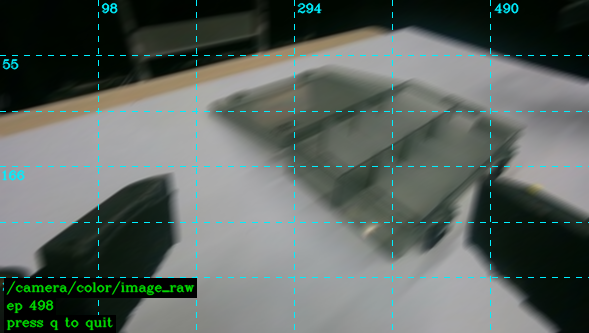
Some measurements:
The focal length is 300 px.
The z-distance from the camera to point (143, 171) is 28.3 cm.
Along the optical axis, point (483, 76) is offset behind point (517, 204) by 41.7 cm.
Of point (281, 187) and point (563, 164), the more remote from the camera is point (563, 164).
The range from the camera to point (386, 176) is 25.5 cm.
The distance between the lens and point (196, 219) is 24.4 cm.
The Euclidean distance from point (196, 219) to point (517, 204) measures 22.0 cm.
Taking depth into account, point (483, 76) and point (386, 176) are 36.4 cm apart.
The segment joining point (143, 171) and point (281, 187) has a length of 13.1 cm.
